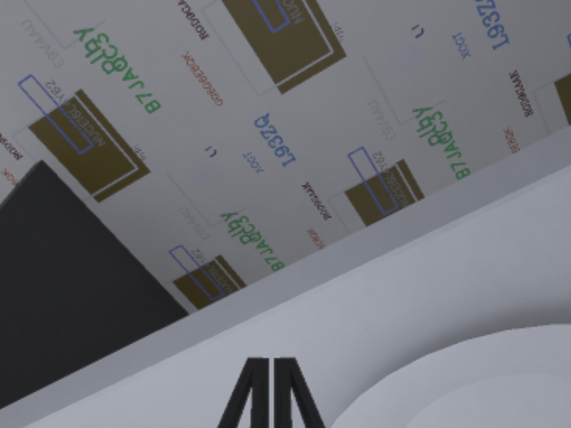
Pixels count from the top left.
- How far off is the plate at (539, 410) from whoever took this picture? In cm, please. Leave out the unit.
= 29.2
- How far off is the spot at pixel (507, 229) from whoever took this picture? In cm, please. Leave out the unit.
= 23.2
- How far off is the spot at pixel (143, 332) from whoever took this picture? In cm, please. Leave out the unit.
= 93.3
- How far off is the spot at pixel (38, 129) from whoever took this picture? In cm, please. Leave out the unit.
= 87.5
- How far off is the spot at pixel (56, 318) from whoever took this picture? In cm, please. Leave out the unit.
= 76.8
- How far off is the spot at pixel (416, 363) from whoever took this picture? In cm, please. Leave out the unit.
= 25.0
